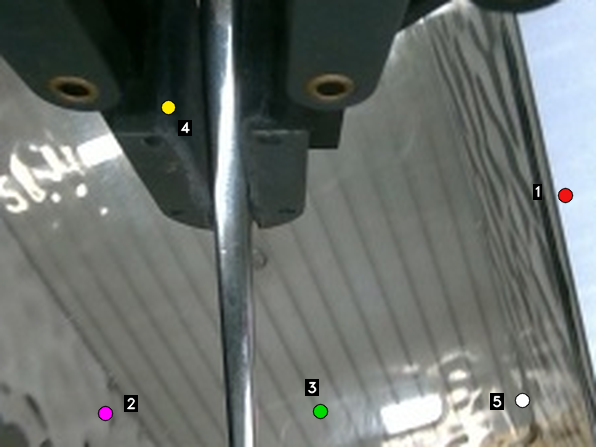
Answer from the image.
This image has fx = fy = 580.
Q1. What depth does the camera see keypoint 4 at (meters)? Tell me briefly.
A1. Keypoint 4 has a depth from the camera of 0.075 m.

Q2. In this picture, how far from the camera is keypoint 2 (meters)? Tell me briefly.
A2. By my estimate, keypoint 2 is 0.218 m from the camera.

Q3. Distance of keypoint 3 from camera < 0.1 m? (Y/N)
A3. N

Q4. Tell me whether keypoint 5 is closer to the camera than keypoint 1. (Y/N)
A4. N

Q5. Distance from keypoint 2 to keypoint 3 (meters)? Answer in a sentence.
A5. Measured point to point, keypoint 3 and keypoint 2 are 0.083 m apart.

